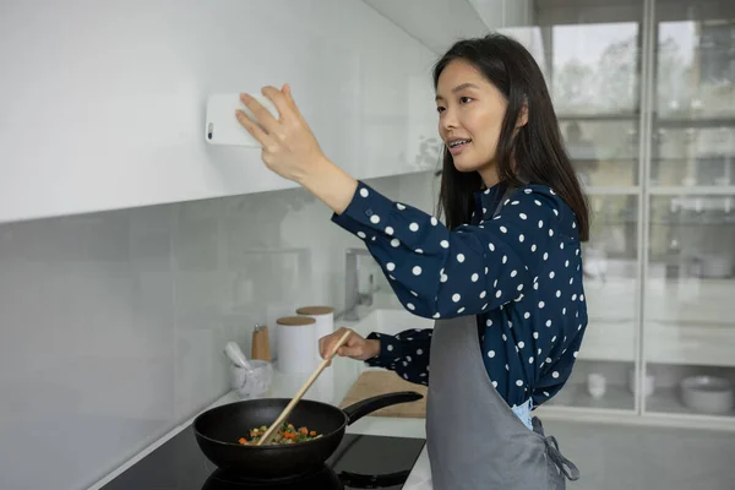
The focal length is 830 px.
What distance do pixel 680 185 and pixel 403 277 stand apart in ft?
9.78

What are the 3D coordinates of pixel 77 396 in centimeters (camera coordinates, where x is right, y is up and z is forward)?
(-46, -24, 130)

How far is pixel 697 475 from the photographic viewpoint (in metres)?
3.11

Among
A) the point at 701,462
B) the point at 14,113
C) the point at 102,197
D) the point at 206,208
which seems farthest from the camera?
the point at 701,462

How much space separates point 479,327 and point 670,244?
255cm

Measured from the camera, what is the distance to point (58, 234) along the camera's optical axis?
124 centimetres

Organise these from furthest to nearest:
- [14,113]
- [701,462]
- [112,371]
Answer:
[701,462] → [112,371] → [14,113]

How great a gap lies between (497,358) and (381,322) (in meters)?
1.40

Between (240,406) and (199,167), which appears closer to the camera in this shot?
(199,167)

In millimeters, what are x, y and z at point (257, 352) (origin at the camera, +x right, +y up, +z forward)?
(-252, -246, 1902)

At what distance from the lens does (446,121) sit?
1263mm

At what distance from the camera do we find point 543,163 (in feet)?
4.18

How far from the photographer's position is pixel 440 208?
1.60 meters

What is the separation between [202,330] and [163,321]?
171 millimetres

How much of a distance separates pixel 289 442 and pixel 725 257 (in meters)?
2.74

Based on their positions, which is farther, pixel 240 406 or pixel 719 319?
pixel 719 319

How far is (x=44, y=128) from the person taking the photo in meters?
0.66

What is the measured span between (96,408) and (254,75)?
65 centimetres

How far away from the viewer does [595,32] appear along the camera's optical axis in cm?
362

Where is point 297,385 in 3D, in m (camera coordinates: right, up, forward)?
(-0.16, -0.32, 1.88)

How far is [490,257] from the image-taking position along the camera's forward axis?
0.91 meters

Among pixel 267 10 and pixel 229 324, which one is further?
pixel 229 324

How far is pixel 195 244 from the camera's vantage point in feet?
5.50
